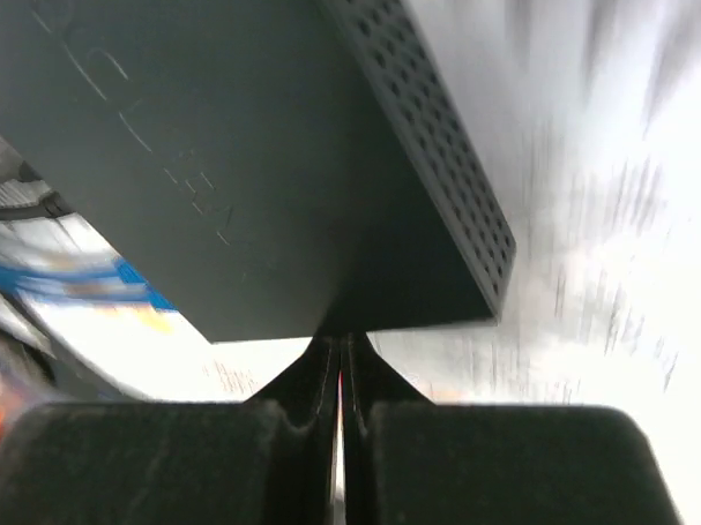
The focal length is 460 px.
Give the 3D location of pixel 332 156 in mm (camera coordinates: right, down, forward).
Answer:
(-3, -20, 85)

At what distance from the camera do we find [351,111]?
0.252ft

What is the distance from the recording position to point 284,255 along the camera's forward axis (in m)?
0.11

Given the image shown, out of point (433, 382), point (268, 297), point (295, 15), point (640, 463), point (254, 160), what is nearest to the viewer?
point (640, 463)

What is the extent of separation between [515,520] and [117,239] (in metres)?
0.13

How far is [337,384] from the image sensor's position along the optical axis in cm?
9.2

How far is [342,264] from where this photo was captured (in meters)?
0.10

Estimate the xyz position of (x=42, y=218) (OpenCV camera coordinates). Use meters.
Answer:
(-0.131, -0.019, 0.190)

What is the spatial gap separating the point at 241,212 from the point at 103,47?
0.132 feet

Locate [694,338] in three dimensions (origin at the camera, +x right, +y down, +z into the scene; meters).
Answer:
(0.081, 0.018, 0.107)

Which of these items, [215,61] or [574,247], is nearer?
[215,61]

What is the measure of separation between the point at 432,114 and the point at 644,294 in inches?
2.56

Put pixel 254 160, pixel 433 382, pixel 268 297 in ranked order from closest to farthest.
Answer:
pixel 254 160
pixel 268 297
pixel 433 382

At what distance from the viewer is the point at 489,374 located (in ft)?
0.48

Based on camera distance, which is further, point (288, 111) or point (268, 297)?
point (268, 297)

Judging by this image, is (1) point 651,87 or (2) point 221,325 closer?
(1) point 651,87

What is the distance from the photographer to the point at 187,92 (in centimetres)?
8.3

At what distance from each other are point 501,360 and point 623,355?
0.03 meters

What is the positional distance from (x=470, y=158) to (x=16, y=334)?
38.3cm

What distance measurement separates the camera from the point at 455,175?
0.09m

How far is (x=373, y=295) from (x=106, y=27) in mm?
75

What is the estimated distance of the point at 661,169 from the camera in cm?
8.3

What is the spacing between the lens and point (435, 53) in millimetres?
84
